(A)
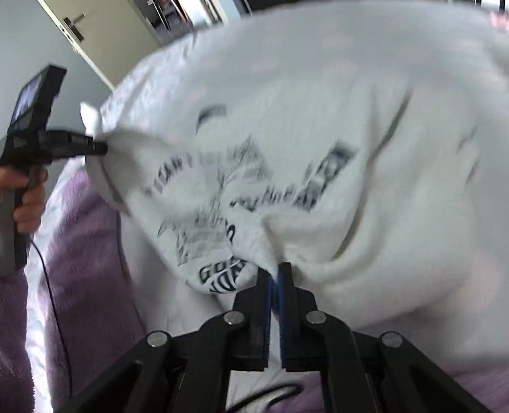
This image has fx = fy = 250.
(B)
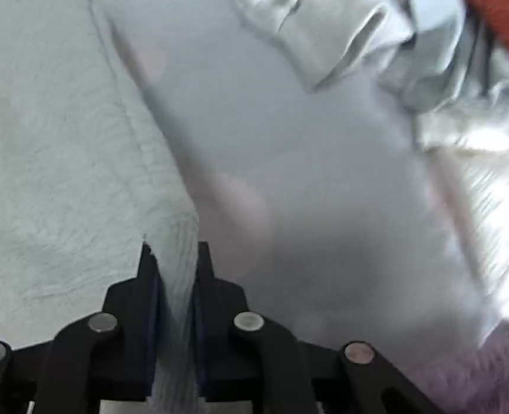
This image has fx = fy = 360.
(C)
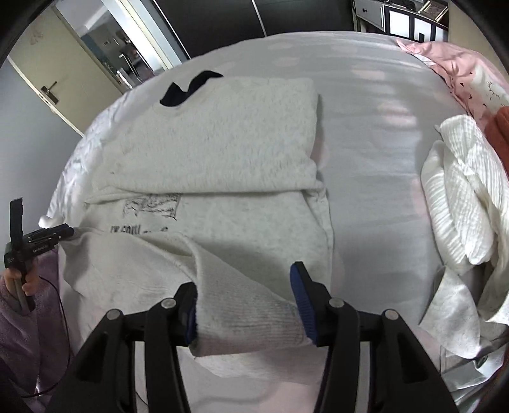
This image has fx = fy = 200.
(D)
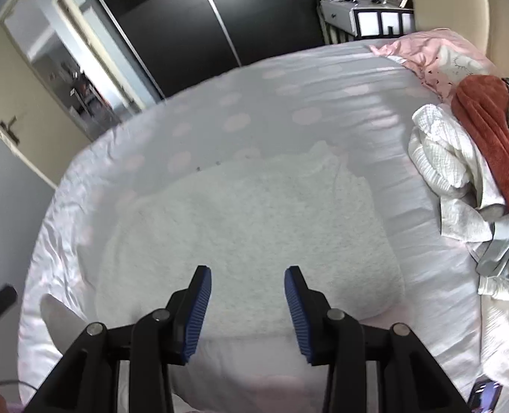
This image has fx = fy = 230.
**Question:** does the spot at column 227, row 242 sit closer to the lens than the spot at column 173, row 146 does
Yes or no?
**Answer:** Yes

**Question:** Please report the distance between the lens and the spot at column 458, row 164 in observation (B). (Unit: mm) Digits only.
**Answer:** 236

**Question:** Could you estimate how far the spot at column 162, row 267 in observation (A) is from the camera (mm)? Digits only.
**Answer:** 334

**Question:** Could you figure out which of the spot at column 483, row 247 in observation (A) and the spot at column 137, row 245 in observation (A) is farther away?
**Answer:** spot at column 137, row 245 in observation (A)

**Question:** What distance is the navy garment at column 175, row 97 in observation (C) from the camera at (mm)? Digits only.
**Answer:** 344

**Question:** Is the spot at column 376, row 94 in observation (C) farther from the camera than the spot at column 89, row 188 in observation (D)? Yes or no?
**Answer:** No

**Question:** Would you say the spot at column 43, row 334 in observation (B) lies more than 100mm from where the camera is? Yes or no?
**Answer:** Yes

